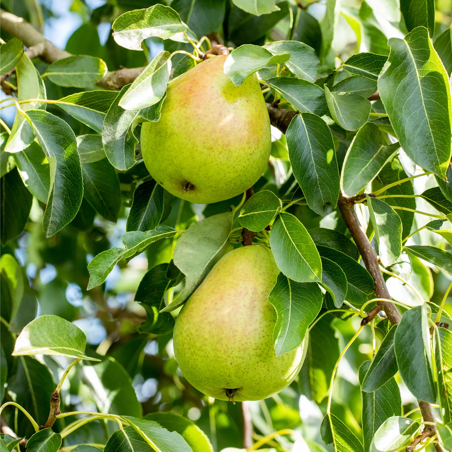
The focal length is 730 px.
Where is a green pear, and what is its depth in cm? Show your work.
Location: (235, 330)
Edges: (233, 399), (235, 249)
Size in the image = √((235 − 233)² + (399 − 249)²) = 150 px
Real size ≈ 8.8 cm
Depth = focal length × real size ÷ size in the image = 730 × 8.8 ÷ 150 = 42.8 cm
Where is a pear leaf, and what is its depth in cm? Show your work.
Location: (51, 339)
Edges: (17, 337), (85, 341)
Size in the image = √((85 − 17)² + (341 − 337)²) = 68 px
Real size ≈ 3.8 cm
Depth = focal length × real size ÷ size in the image = 730 × 3.8 ÷ 68 = 40.8 cm
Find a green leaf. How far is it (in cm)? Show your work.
Location: (59, 169)
Edges: (51, 113), (65, 224)
Size in the image = √((65 − 51)² + (224 − 113)²) = 112 px
Real size ≈ 7.1 cm
Depth = focal length × real size ÷ size in the image = 730 × 7.1 ÷ 112 = 46.3 cm
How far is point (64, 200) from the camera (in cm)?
45.6
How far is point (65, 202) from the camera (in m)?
0.456
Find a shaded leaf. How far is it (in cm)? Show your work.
Location: (422, 102)
Edges: (406, 36), (435, 173)
Size in the image = √((435 − 406)² + (173 − 36)²) = 140 px
Real size ≈ 7.9 cm
Depth = focal length × real size ÷ size in the image = 730 × 7.9 ÷ 140 = 41.2 cm
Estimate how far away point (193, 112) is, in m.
0.429
